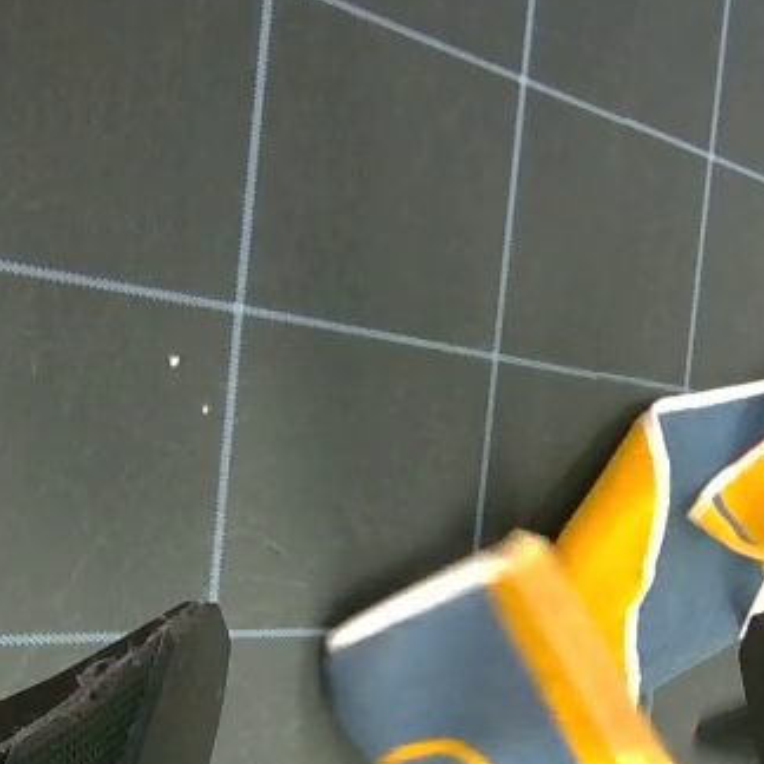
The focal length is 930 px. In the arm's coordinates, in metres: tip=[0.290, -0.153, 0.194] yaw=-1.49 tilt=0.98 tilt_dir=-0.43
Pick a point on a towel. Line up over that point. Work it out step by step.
Towel: pixel (550, 682)
Where the gripper would land: (153, 547)
Gap right in the image ≈ 0.103 m
Gap up in the image ≈ -0.043 m
Image right, in the arm's axes = (cos(yaw), sin(yaw)) = (cos(-1.49), sin(-1.49)) = (0.081, -0.997)
Image up, in the arm's axes = (-sin(yaw), cos(yaw)) = (0.997, 0.081)
Move = gap right × image right + gap up × image up = 0.103 × (0.081, -0.997) + (-0.043) × (0.997, 0.081) = (-0.035, -0.106) m
Goal = tip + move = (0.290, -0.153) + (-0.035, -0.106) = (0.255, -0.259) m
Length of the move = √((-0.035)² + (-0.106)²) = 0.112 m
Lined up already (within 0.02 m)? 0.112 ≥ 0.02, so no
